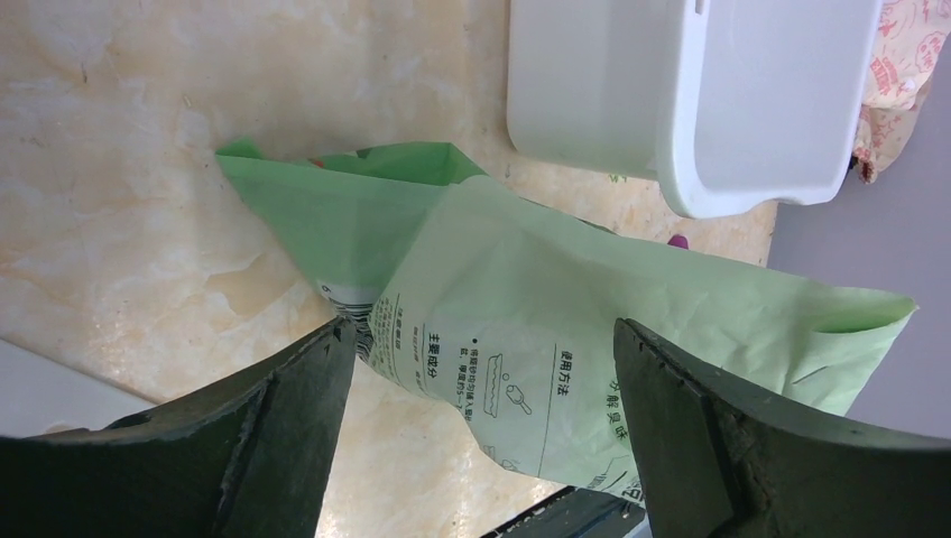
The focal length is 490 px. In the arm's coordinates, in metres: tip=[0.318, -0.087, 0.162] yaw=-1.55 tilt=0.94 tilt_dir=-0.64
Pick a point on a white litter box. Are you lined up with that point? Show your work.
White litter box: pixel (694, 94)
Going straight down, the gripper lands at: (389, 296)
Gap right in the picture ~ 0.124 m
Gap up in the picture ~ 0.083 m
Picture right, in the arm's axes = (cos(yaw), sin(yaw)) = (cos(-1.55), sin(-1.55)) = (0.021, -1.000)
Picture up, in the arm's axes = (-sin(yaw), cos(yaw)) = (1.000, 0.021)
Move = gap right * picture right + gap up * picture up = 0.124 * (0.021, -1.000) + 0.083 * (1.000, 0.021) = (0.086, -0.122) m
Goal = tip + move = (0.318, -0.087) + (0.086, -0.122) = (0.404, -0.209) m
Length of the move = sqrt(0.086**2 + (-0.122)**2) = 0.149 m
Lined up (within 0.02 m)? 0.149 >= 0.02, so no
